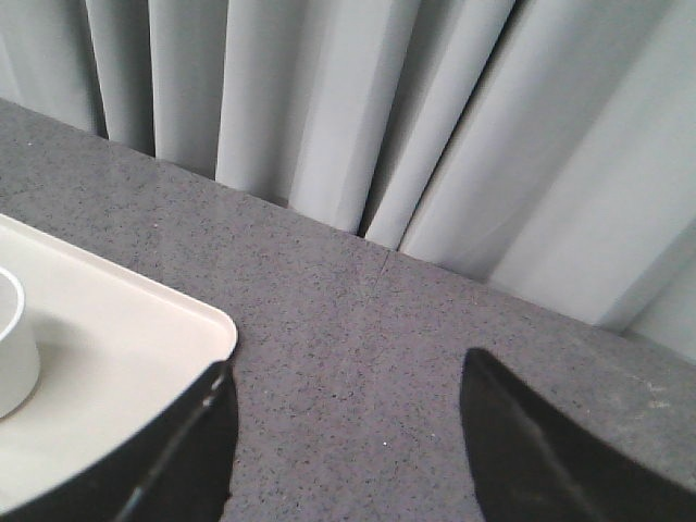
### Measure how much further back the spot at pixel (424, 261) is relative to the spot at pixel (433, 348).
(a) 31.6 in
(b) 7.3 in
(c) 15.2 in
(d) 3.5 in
d

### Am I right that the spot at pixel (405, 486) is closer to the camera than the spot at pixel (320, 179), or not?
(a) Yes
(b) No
a

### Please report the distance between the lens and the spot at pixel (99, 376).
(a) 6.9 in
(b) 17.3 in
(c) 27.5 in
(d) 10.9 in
b

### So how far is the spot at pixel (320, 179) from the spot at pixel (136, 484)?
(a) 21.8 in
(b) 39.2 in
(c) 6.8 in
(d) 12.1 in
a

